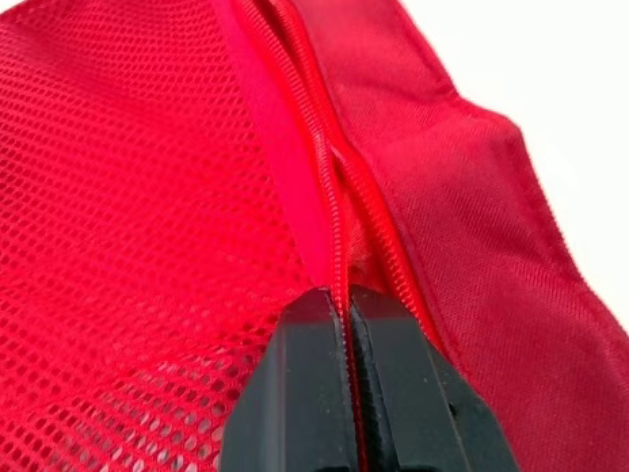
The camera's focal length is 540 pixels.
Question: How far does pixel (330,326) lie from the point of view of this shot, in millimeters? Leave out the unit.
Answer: 75

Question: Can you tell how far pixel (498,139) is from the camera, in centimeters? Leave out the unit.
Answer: 12.3

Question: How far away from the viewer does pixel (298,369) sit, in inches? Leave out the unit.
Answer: 2.7

